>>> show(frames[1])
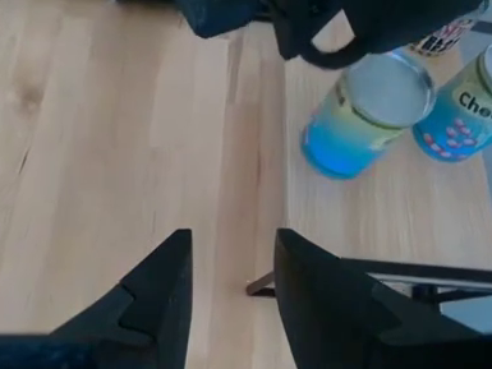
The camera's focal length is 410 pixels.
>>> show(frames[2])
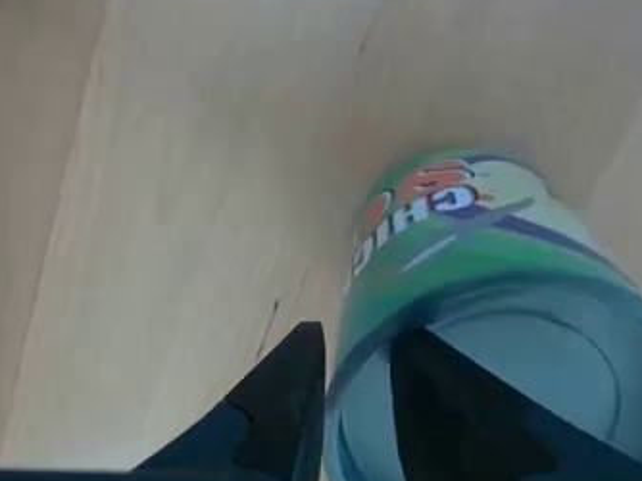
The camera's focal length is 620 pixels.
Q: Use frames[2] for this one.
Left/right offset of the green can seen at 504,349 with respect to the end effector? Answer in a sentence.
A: With respect to the gripper tips, the lateral displacement of the green can seen at 504,349 is 28 mm to the right.
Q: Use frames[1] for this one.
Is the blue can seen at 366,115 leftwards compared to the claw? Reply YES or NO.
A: NO.
